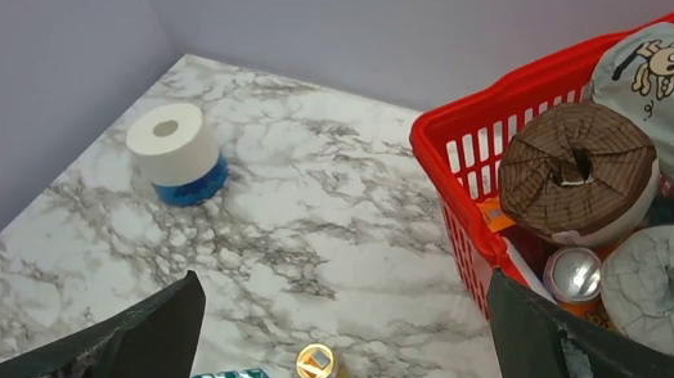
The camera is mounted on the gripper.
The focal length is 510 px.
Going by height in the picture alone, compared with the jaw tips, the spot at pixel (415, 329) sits lower.
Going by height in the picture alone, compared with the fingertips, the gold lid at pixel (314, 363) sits lower.
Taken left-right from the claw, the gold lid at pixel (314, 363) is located 41 millimetres to the left.
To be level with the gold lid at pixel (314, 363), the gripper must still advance 125 millimetres.
